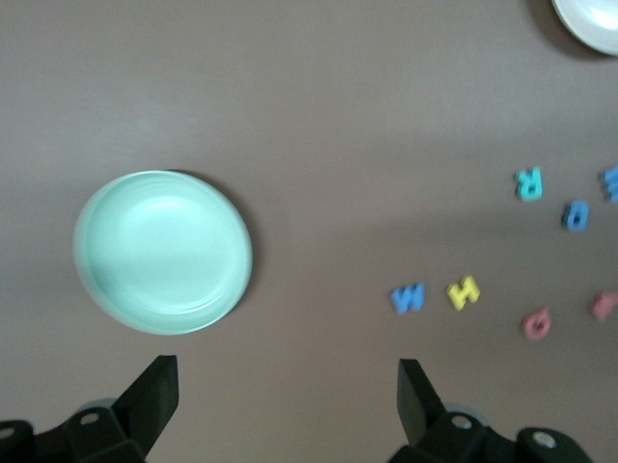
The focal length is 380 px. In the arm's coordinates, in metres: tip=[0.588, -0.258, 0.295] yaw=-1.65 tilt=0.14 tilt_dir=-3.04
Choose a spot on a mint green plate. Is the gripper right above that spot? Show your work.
Mint green plate: at (161, 243)
Spot straight below the gripper: (297, 233)
Error right in the picture: about -0.164 m
Error up in the picture: about -0.008 m
Picture right, in the arm's axes = (cos(yaw), sin(yaw)) = (cos(-1.65), sin(-1.65)) = (-0.079, -0.997)
Picture up, in the arm's axes = (-sin(yaw), cos(yaw)) = (0.997, -0.079)
Move = error right * picture right + error up * picture up = -0.164 * (-0.079, -0.997) + (-0.008) * (0.997, -0.079) = (0.005, 0.164) m
Goal = tip + move = (0.588, -0.258) + (0.005, 0.164) = (0.593, -0.094) m
Length of the move = sqrt(0.005^2 + 0.164^2) = 0.164 m
Lined up (within 0.02 m)? 0.164 >= 0.02, so no
